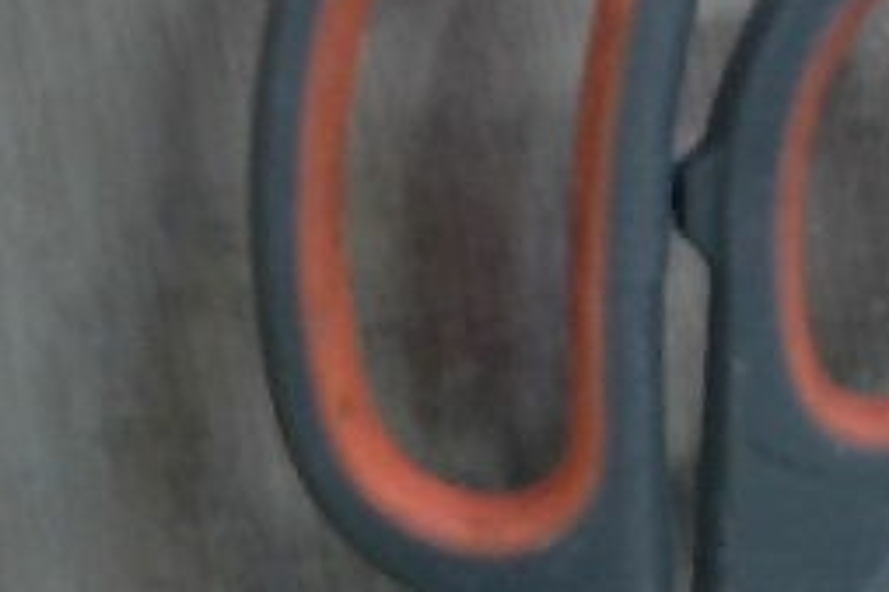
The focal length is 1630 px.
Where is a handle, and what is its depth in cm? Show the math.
Location: (544, 569)
Opposite edges: (261, 291), (659, 310)
Size in the image = √((659 − 261)² + (310 − 291)²) = 398 px
Real size ≈ 3.5 cm
Depth = focal length × real size / size in the image = 1630 × 3.5 / 398 = 14.3 cm
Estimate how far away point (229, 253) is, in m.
0.16
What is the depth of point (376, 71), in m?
0.16
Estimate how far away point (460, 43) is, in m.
0.15
